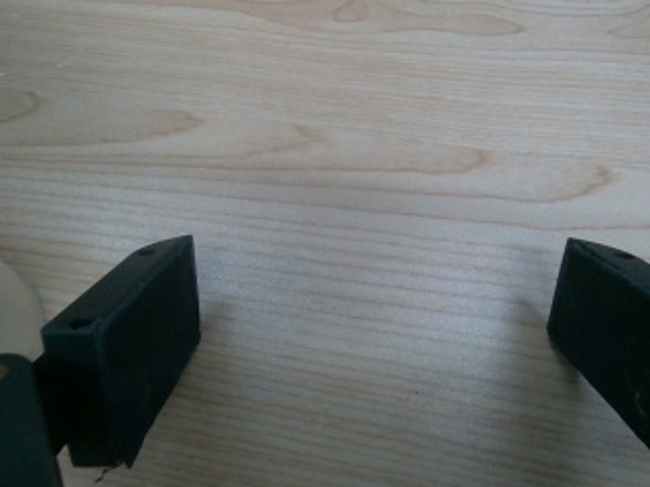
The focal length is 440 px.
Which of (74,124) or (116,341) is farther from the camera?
(74,124)

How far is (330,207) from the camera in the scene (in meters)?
0.118

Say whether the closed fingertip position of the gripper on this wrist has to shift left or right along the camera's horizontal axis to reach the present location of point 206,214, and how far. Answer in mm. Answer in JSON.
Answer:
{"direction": "left", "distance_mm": 42}

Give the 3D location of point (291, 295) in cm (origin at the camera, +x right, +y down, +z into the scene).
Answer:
(-0.8, 1.2, 10.6)

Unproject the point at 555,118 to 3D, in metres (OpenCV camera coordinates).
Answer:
(0.070, -0.038, 0.132)

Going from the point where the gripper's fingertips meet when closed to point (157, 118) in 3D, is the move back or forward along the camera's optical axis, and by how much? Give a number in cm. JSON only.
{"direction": "forward", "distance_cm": 2.1}

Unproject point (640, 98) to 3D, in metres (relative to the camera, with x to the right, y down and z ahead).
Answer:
(0.099, -0.045, 0.136)

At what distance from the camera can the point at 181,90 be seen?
139 millimetres

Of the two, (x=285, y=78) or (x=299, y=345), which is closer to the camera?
(x=299, y=345)

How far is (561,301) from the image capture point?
0.087 m

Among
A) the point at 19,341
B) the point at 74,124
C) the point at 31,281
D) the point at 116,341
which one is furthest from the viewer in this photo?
the point at 74,124

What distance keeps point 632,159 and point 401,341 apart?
0.088 meters

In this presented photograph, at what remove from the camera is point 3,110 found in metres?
0.135

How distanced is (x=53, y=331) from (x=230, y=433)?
0.045 metres

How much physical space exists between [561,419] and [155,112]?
134mm

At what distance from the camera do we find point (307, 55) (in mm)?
146

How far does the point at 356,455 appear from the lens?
0.294ft

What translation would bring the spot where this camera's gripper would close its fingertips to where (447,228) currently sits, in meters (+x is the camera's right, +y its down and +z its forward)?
(0.022, -0.012, 0.002)

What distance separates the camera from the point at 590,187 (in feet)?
0.394

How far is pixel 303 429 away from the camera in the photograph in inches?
3.62

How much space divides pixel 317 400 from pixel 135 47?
12.9 centimetres

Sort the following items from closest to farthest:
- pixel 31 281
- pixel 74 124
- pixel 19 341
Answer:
pixel 19 341 → pixel 31 281 → pixel 74 124

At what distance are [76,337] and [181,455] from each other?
0.042 meters

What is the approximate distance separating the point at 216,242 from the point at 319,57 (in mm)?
74

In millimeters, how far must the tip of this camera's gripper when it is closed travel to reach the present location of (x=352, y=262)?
5

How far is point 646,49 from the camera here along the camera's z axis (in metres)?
0.146

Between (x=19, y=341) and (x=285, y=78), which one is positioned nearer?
(x=19, y=341)
